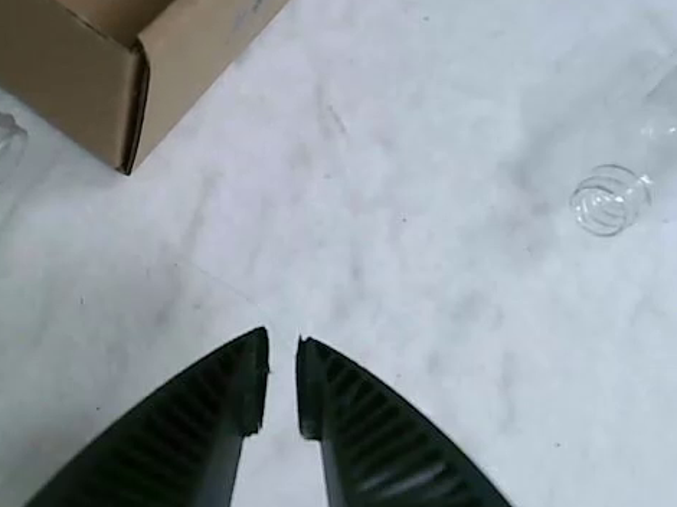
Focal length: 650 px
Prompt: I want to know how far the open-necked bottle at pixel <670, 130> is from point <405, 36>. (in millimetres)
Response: about 111 mm

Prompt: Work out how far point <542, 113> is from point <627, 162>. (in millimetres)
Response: about 37 mm

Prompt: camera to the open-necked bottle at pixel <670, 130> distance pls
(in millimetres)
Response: about 254 mm

